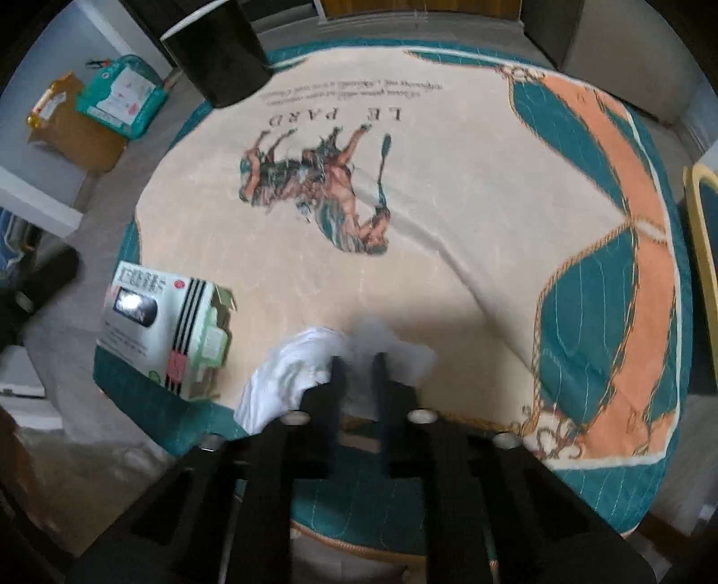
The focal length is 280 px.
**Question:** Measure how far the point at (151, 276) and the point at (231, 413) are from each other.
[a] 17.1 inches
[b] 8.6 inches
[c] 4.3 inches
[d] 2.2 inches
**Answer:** c

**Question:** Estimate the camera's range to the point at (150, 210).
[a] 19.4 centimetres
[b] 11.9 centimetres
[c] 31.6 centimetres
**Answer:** a

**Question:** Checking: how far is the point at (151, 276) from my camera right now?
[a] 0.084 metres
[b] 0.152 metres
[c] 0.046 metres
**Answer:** b

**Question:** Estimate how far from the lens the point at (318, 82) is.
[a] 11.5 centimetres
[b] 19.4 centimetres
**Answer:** b

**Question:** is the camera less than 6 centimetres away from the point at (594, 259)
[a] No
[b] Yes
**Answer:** a

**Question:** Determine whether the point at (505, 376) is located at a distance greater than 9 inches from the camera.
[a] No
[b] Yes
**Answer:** a

